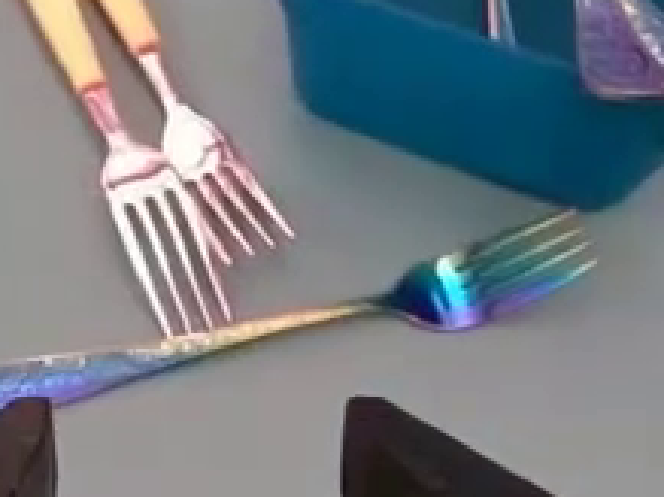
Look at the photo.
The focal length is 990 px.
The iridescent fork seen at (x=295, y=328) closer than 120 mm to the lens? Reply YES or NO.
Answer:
NO
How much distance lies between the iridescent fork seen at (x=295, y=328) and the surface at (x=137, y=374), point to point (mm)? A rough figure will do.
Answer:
around 48 mm
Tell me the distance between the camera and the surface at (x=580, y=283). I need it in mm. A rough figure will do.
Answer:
around 312 mm
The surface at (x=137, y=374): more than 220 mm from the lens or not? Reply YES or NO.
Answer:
YES
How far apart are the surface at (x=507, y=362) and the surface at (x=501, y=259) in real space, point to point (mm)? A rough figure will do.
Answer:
around 31 mm
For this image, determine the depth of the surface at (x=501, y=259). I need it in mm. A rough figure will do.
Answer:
around 308 mm
